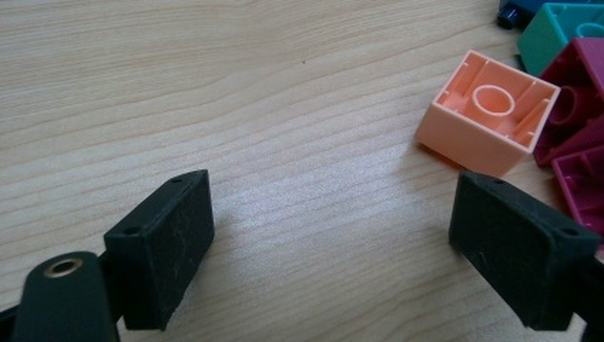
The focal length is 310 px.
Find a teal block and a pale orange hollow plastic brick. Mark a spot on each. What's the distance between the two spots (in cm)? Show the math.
Teal block: pixel (563, 22), depth ≈ 12.5 cm
Pale orange hollow plastic brick: pixel (483, 121), depth ≈ 9.9 cm
Difference in the image plane ≈ 6.6 cm
Depth difference = 12.5 - 9.9 = 2.6 cm
Distance = sqrt(difference in the image plane^2 + depth difference^2) = sqrt(6.6^2 + 2.6^2) = 7.1 cm
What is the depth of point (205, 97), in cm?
13.0
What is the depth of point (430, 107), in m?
0.10
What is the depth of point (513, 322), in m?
0.09
